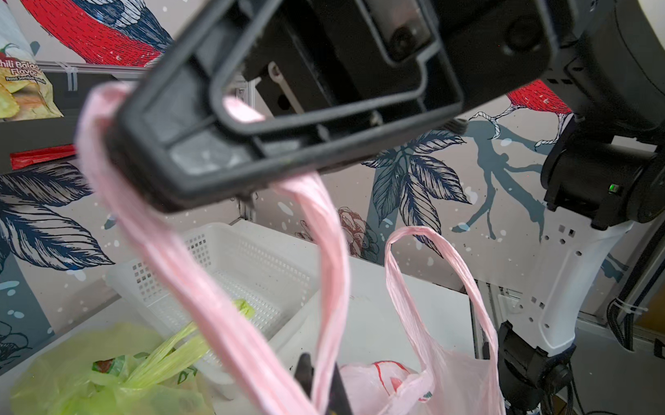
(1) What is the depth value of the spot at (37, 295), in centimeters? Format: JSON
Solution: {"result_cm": 45.9}
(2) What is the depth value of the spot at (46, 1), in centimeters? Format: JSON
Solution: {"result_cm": 39.9}
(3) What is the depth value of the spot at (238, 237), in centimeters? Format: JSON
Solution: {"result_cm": 62.0}
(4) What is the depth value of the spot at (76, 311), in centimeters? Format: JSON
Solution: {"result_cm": 52.1}
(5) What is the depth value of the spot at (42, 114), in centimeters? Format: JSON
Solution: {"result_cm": 30.9}
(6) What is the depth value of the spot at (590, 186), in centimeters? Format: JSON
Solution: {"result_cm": 30.1}
